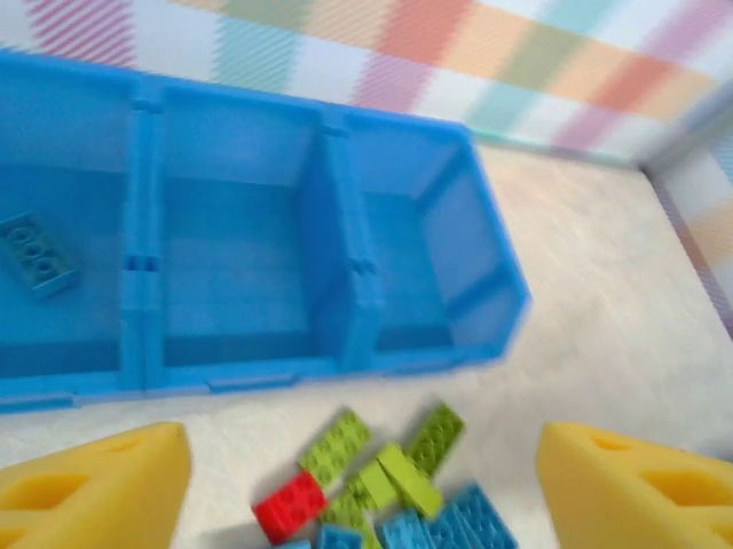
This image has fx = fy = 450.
Input: Which side of the red lego at (299, 502), left or right from the camera's view, is nearer to the light blue lego at (487, 532) for a hand to reach in?
1. left
2. right
Output: 2
Input: From the camera's view, the space between the light blue lego at (487, 532) and the red lego at (299, 502) lies on which side of the light blue lego at (487, 532), left or right?
1. right
2. left
Output: 2
